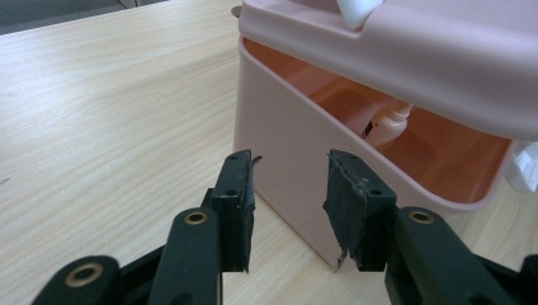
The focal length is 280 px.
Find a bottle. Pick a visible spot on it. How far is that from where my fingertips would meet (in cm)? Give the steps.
Where the fingertips would meet: at (292, 170), depth ≈ 11.4 cm
Bottle: at (386, 127), depth ≈ 25.4 cm
Ahead = object depth - fingertip depth = 25.4 - 11.4 = 14.0 cm
Right of the fingertips ≈ 9.9 cm
Down from the fingertips ≈ -3.1 cm
Total distance = √(ahead² + right² + down²) = √(14.0² + 9.9² + (-3.1)²) = 17.4 cm
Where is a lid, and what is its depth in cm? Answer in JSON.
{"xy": [443, 54], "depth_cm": 10.8}
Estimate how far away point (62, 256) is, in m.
0.190
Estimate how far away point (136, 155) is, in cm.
24.9
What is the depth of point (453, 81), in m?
0.109
